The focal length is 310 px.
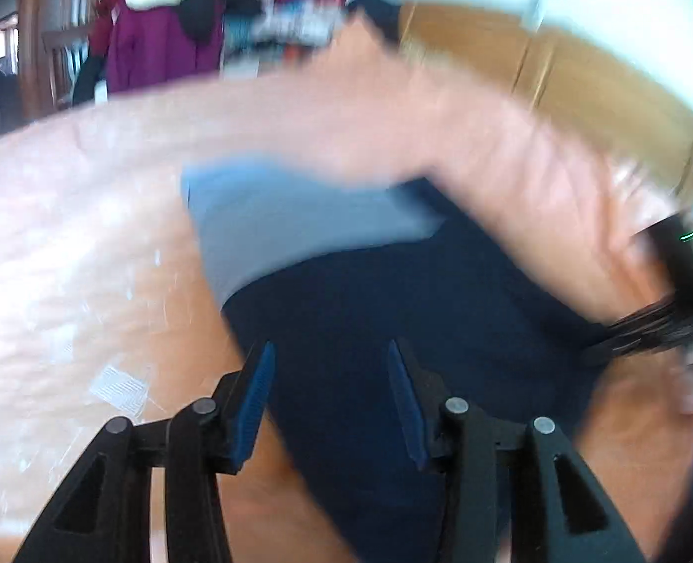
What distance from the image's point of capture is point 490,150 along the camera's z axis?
1.631 feet

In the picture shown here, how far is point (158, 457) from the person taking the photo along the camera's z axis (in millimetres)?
57

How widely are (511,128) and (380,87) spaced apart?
36.8 cm

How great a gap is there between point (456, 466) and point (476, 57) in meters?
1.214

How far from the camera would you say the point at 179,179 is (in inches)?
12.28

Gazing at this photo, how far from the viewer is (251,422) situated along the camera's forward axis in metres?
0.075

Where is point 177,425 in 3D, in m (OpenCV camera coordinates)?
(-0.041, 0.036, 0.061)

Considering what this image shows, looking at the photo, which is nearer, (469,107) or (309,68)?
(469,107)

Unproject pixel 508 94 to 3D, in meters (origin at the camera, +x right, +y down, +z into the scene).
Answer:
(0.553, -0.622, 0.771)

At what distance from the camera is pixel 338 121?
1.660ft

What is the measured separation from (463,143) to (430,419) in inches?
22.03

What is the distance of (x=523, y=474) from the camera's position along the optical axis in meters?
0.057

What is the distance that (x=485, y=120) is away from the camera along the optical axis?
58.0 cm

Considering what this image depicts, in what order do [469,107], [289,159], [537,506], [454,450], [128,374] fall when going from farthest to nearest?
[469,107], [289,159], [128,374], [454,450], [537,506]

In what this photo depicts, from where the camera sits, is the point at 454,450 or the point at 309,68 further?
the point at 309,68

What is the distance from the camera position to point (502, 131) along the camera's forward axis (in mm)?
554

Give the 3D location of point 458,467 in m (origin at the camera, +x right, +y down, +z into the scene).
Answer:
(0.026, 0.041, 0.056)

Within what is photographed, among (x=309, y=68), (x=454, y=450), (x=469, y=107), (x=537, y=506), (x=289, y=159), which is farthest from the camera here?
(x=309, y=68)

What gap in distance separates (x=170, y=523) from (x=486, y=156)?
0.599m

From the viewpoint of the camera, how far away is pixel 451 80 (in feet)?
2.430

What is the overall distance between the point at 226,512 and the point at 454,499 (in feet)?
0.443

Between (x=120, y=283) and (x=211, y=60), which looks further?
(x=211, y=60)

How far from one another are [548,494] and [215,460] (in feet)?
0.254
